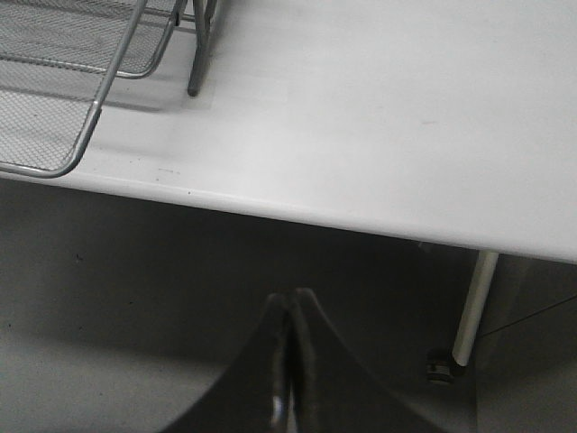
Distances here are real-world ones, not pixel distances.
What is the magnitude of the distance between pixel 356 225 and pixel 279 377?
33.9 centimetres

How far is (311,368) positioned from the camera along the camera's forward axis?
77 millimetres

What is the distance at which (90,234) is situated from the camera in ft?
3.883

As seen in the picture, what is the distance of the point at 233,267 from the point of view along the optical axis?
1158 mm

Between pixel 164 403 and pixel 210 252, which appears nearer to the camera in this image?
pixel 164 403

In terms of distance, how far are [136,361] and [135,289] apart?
0.174 metres

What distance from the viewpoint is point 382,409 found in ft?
0.208

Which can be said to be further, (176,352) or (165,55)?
(176,352)

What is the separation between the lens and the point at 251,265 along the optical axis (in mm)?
1162

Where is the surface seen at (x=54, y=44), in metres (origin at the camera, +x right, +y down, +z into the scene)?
(-0.236, -0.165, 0.458)

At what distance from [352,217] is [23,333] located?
3.266ft

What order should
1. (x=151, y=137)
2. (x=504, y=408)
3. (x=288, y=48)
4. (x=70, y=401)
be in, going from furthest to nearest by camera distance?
(x=70, y=401), (x=504, y=408), (x=288, y=48), (x=151, y=137)

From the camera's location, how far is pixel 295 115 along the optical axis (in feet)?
1.495

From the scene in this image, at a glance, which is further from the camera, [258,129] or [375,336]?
[375,336]

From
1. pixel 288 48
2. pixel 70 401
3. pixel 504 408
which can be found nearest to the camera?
pixel 288 48

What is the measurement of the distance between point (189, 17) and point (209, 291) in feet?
2.547

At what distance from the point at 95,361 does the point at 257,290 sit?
0.411 meters

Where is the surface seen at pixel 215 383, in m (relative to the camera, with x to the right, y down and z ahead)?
(-0.011, 0.029, 0.073)

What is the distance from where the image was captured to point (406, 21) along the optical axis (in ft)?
1.727

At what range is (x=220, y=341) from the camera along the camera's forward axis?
3.546ft

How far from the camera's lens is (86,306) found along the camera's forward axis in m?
1.103

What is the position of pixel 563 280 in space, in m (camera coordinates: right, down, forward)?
(0.419, 0.113, 0.677)

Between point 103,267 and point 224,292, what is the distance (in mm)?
321
